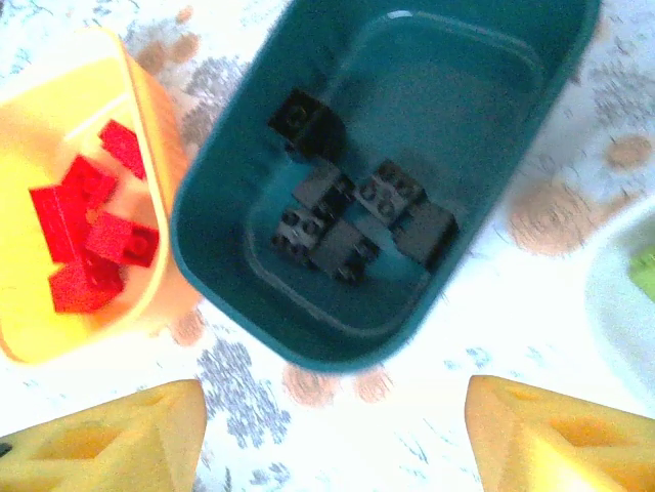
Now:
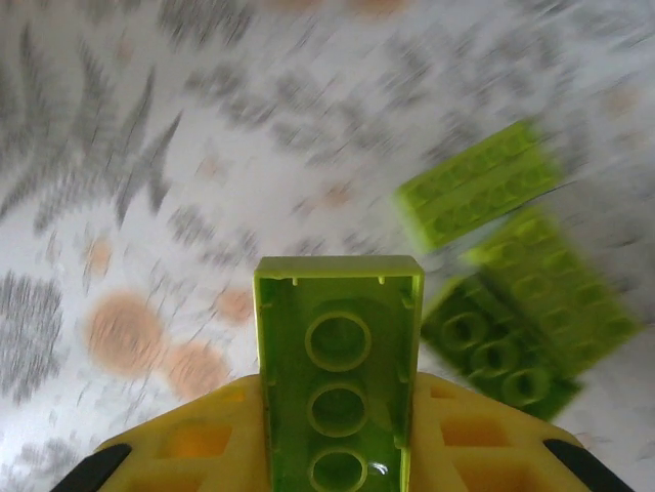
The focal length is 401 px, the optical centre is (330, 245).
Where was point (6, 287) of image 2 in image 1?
out of view
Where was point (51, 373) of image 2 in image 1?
out of view
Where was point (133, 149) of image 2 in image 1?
out of view
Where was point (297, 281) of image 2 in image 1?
moved
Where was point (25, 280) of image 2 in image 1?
out of view
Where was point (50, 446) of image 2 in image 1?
out of view
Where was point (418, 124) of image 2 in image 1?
out of view
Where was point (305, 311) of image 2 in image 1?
moved
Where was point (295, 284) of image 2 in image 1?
moved
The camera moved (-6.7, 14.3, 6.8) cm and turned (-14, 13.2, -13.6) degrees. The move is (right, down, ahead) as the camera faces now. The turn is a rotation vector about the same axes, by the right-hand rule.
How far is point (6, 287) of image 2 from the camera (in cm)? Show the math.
Match in image 1: out of view, so can't triangulate
Depth by eye ≈ 20.0 cm
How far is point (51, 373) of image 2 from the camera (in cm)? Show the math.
Match in image 1: out of view, so can't triangulate
Depth by eye ≈ 19.7 cm
